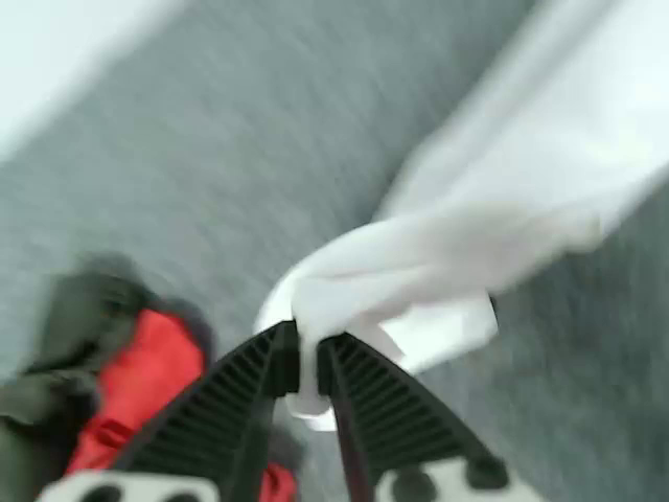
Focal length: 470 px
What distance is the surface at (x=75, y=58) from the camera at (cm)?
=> 32.1 cm
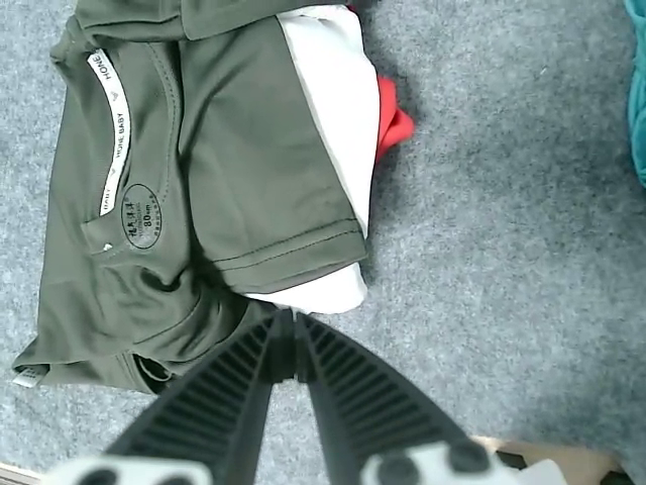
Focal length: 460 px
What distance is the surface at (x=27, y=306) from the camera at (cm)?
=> 27.9 cm
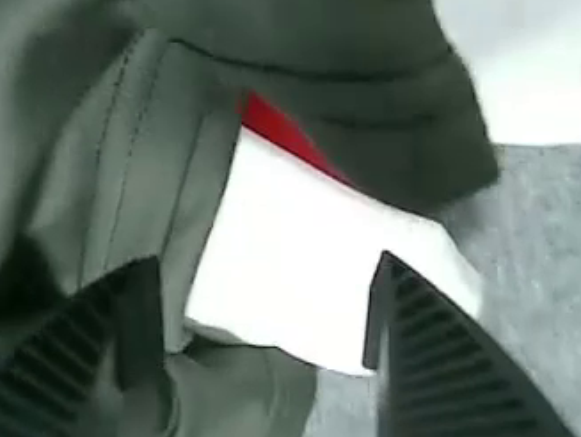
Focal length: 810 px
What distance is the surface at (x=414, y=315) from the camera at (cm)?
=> 11.3 cm
